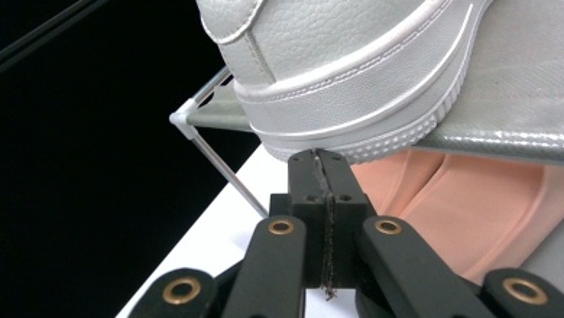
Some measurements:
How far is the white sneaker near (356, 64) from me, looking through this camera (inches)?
roughly 3.4 in
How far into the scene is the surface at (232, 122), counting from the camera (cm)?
roughly 21.6 cm
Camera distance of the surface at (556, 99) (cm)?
roughly 9.3 cm
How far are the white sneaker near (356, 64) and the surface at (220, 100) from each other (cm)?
roughly 19.2 cm
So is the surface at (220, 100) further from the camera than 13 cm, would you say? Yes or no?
yes
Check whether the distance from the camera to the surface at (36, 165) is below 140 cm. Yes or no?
yes
